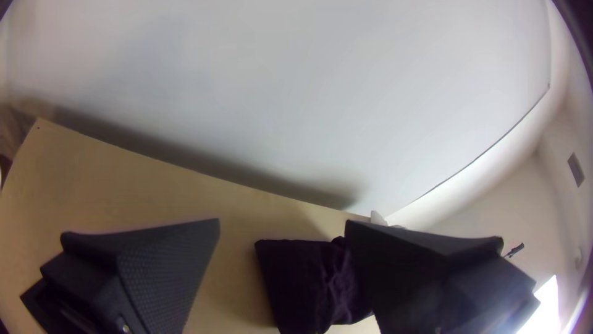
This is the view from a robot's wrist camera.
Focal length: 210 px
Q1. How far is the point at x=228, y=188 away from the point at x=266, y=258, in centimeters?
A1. 17.6 cm or so.

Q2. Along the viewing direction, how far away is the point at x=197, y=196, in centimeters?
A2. Its depth is about 40.9 cm.

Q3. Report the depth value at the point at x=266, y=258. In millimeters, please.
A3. Close to 390 mm.

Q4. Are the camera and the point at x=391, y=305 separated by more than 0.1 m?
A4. no

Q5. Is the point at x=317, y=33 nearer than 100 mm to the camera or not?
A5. no

